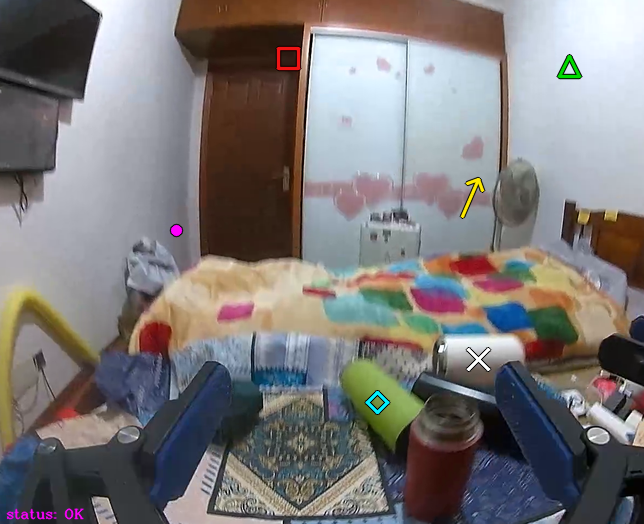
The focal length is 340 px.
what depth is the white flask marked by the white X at 436 mm
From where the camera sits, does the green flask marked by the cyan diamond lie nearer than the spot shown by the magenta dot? Yes
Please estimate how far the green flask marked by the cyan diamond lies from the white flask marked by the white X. 176 mm
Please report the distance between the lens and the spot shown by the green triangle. 1308 mm
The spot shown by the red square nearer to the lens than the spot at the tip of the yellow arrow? No
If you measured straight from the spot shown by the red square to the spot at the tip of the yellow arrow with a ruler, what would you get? 1927 mm
